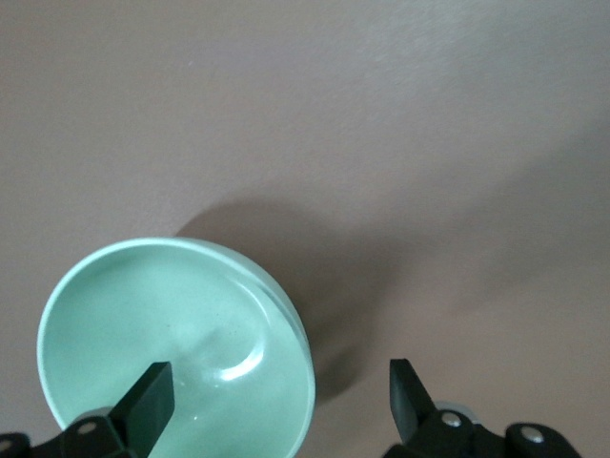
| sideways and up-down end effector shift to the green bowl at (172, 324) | Left by 0.063 m, up by 0.004 m |
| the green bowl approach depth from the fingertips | 0.039 m |
